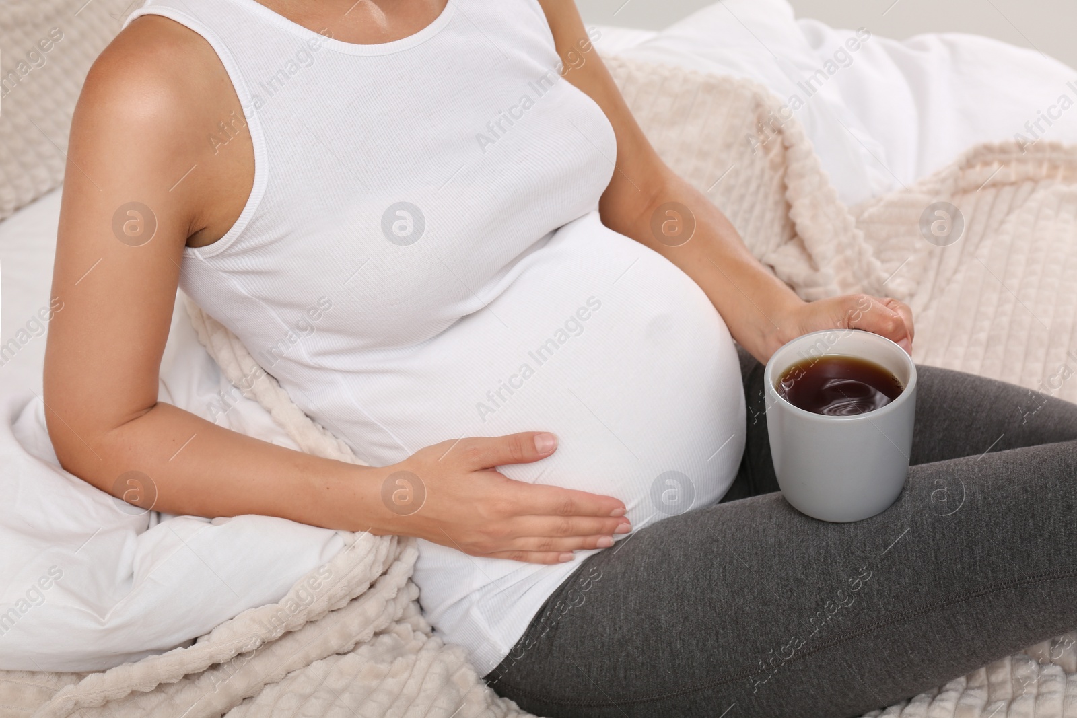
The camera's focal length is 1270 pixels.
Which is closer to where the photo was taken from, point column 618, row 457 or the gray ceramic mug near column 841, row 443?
The nearer one is the gray ceramic mug near column 841, row 443.
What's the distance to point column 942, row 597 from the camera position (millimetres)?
That's 739 mm.
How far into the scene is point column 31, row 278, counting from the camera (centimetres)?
Approximately 107.0 cm.
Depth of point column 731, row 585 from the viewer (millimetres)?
It's 783 mm away.
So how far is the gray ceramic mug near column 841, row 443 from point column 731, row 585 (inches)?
Around 4.8 in, point to point.
